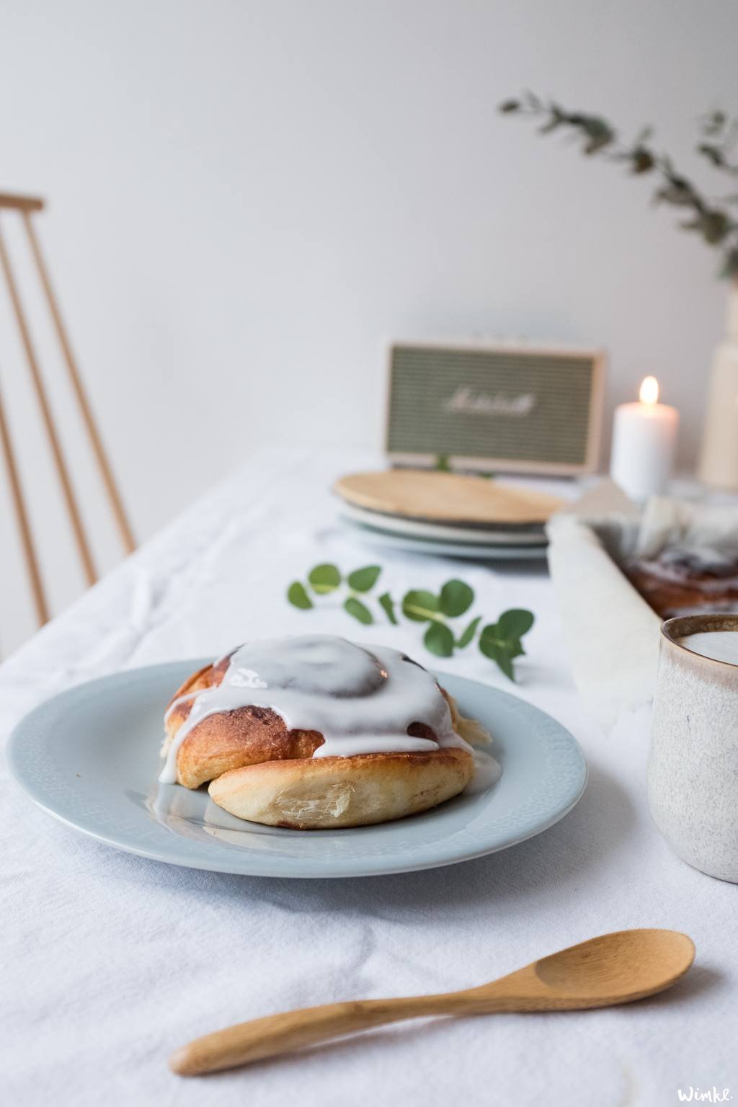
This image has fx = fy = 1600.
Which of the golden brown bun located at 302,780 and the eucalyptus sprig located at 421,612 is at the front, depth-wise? the golden brown bun
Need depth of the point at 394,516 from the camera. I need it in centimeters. 124.4 cm
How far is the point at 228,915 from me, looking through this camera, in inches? 27.1 in
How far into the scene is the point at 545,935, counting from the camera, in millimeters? 682 mm
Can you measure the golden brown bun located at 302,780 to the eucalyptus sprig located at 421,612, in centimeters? 36.3 cm
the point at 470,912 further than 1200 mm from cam no
